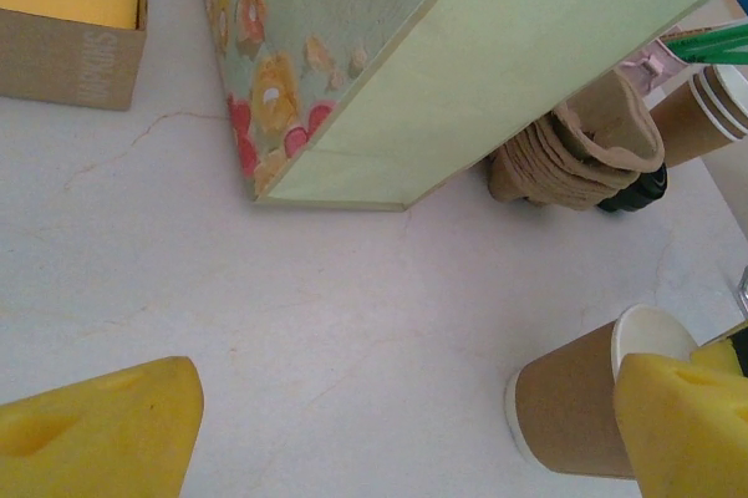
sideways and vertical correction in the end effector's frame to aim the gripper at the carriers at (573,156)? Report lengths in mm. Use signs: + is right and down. [111, 42]
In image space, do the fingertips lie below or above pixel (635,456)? above
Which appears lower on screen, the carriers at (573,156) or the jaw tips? the jaw tips
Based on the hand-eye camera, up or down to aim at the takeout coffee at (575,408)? down
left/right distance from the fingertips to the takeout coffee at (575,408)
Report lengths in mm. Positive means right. 88
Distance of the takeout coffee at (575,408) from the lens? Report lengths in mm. 249
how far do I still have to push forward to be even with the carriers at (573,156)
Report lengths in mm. 234
